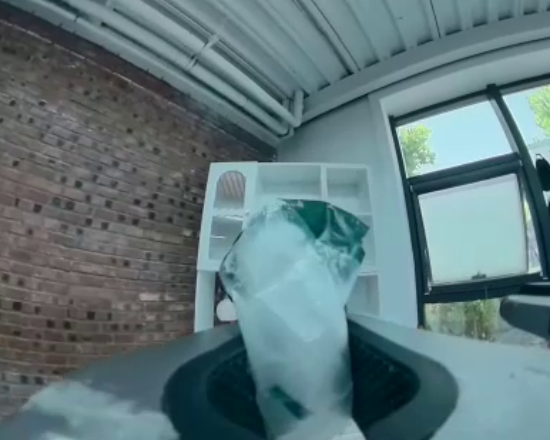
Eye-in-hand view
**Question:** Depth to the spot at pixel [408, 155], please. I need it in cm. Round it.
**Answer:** ~154 centimeters

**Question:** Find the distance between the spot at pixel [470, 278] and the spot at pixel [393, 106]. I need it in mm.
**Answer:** ~1483 millimeters

